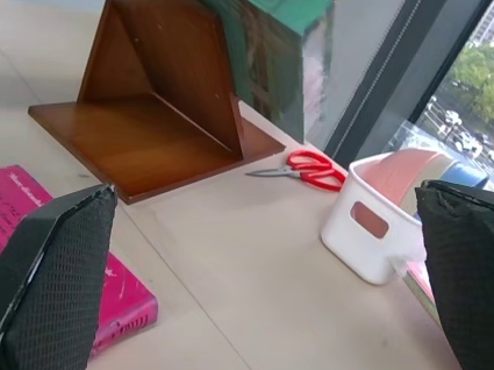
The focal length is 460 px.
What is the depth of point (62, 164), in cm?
42.2
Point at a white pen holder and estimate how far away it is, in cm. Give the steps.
Pixel: (371, 234)
Opposite edges: (344, 183), (395, 275)
Apparent size = √((395 − 344)² + (275 − 183)²) = 105 px
Physical size ≈ 10.2 cm
Distance = focal length × physical size ÷ apparent size = 460 × 10.2 ÷ 105 = 44.7 cm
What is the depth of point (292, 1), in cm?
28.9
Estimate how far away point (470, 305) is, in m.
0.080
